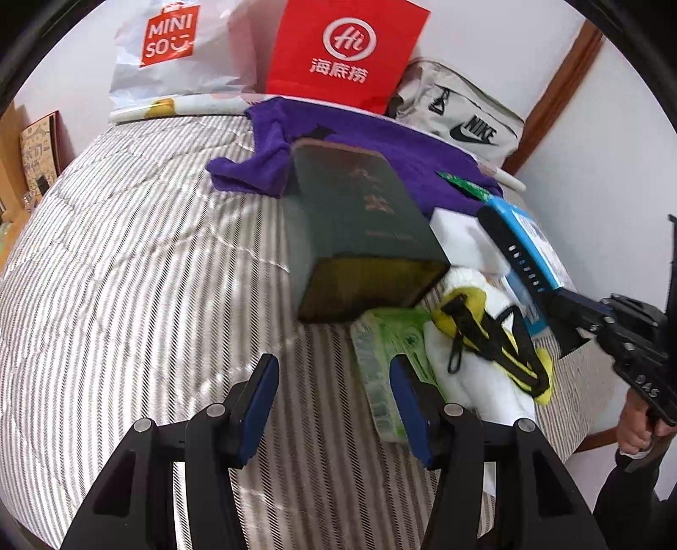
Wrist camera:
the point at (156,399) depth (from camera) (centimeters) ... 10.8
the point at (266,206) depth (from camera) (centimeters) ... 20.7
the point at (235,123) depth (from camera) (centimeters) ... 29.1
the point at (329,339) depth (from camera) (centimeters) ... 15.7
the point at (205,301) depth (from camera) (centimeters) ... 14.7
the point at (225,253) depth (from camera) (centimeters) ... 17.1
